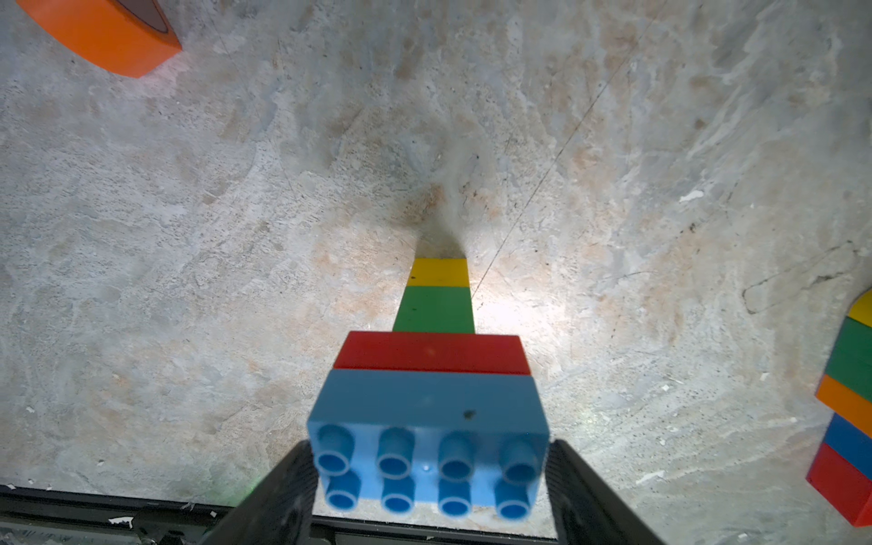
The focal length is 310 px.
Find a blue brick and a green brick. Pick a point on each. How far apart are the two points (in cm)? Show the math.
Blue brick: pixel (468, 421), depth ≈ 8.0 cm
Green brick: pixel (434, 309), depth ≈ 13.4 cm
Gap across the image ≈ 2.3 cm
Depth gap = 13.4 - 8.0 = 5.4 cm
Distance = √(gap across the image² + depth gap²) = √(2.3² + 5.4²) = 5.9 cm
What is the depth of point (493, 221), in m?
0.174
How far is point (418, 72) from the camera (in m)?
0.150
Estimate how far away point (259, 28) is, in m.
0.148
